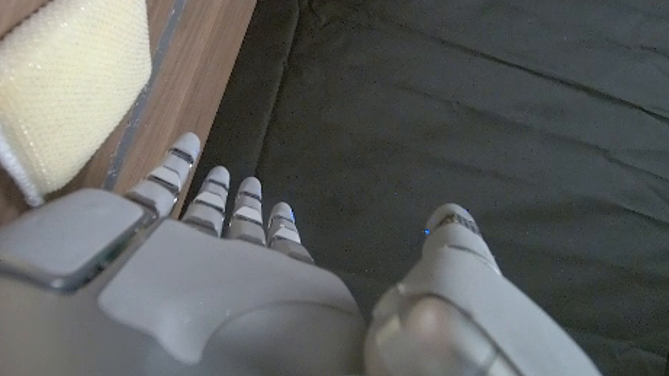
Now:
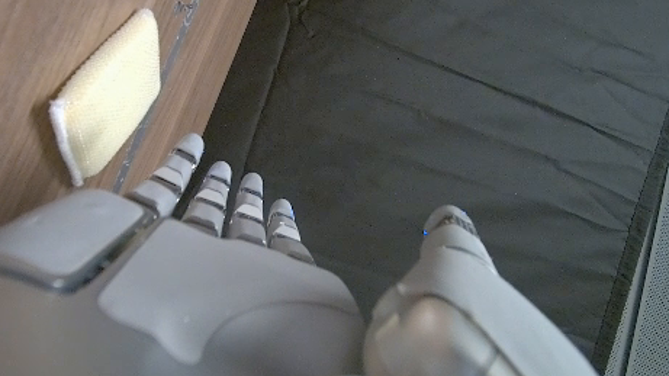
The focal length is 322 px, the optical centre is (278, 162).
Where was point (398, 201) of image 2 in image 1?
[431, 204]
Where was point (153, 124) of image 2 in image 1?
[145, 123]
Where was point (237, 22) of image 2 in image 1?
[241, 9]
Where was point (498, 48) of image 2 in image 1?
[533, 28]
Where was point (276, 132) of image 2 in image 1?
[289, 134]
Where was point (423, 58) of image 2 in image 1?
[450, 43]
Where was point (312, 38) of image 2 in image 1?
[325, 26]
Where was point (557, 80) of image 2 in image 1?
[602, 60]
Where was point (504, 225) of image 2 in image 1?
[552, 227]
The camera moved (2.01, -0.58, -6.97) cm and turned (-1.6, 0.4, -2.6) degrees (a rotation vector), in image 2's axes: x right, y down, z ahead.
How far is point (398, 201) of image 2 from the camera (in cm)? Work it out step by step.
Same point in image 1: (431, 204)
Lens distortion: small
Without the rotation = (431, 204) rotated by (1.6, -0.4, 2.6) degrees = (426, 202)
Disparity in x = 426 - 398 = 28 px
Pixels from centre = 426 - 278 = 148 px
Depth = (focal length * move right - pixels from centre * move ahead) / disparity = (322 * 2.01 - 148 * (-6.97)) / 28 = (647.22 - (-1031.56)) / 28 = 1678.78 / 28 = 60.0 cm
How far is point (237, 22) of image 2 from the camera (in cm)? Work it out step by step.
Same point in image 1: (241, 9)
Lens distortion: small, but non-square pixels can throw off triangulation
Estimated depth: about 51.7 cm
